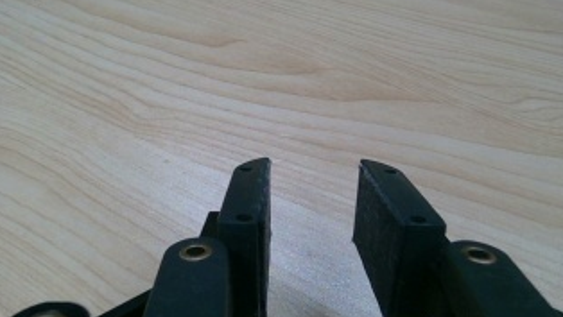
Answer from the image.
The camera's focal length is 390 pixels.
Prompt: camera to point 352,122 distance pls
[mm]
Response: From where the picture was taken, point 352,122 is about 180 mm away.

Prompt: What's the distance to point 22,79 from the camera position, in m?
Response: The depth of point 22,79 is 0.196 m.

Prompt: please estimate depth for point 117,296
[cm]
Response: The camera sees point 117,296 at a depth of 12.7 cm.

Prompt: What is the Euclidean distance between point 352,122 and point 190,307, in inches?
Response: Measured point to point, point 352,122 and point 190,307 are 5.4 in apart.

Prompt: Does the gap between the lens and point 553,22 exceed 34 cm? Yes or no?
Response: no

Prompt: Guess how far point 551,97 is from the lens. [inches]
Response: The range from the camera to point 551,97 is 7.7 in.

